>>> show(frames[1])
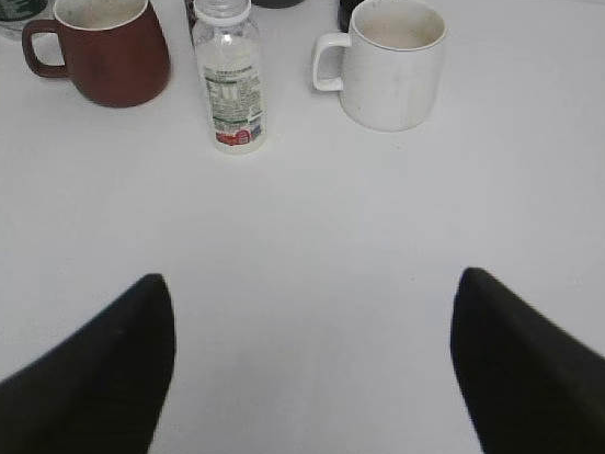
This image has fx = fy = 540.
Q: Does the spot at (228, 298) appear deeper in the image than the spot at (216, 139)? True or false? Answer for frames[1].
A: False.
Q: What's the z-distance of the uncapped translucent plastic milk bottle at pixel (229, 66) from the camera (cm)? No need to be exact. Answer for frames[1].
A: 39 centimetres.
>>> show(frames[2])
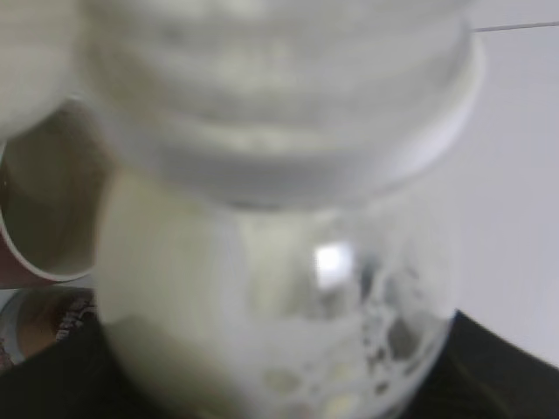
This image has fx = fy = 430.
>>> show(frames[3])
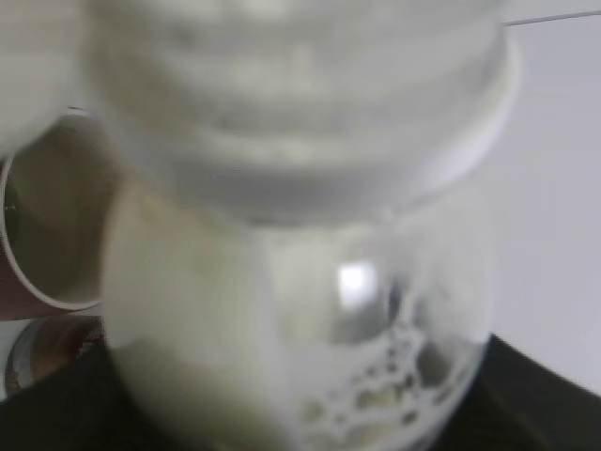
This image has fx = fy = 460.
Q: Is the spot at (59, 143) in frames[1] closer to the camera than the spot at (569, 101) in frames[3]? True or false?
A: False.
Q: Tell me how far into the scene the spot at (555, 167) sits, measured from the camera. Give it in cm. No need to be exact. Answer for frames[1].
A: 46 centimetres.
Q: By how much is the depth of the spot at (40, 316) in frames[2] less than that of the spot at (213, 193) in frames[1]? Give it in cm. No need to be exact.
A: 21 centimetres.
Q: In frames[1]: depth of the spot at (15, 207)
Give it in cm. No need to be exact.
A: 43 centimetres.
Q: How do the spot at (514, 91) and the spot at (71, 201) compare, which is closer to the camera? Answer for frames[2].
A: The spot at (71, 201).
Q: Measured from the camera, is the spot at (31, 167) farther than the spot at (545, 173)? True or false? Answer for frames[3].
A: False.
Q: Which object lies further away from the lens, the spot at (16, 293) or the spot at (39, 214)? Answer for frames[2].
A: The spot at (16, 293).
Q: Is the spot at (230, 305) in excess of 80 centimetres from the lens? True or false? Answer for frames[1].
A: False.
